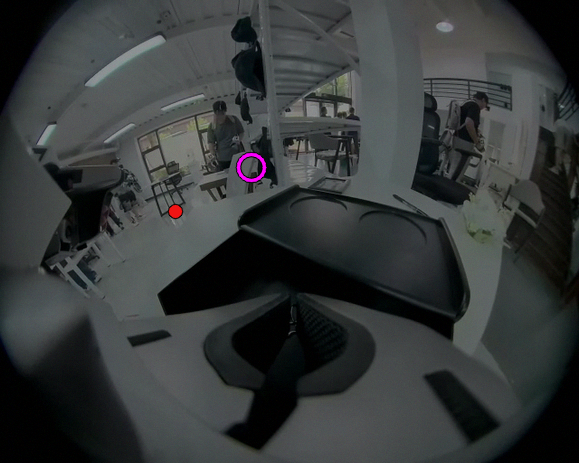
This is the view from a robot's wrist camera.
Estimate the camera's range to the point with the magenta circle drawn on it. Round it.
22 inches
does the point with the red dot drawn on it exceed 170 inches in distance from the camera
Nope
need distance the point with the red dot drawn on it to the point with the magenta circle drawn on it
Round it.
124 inches
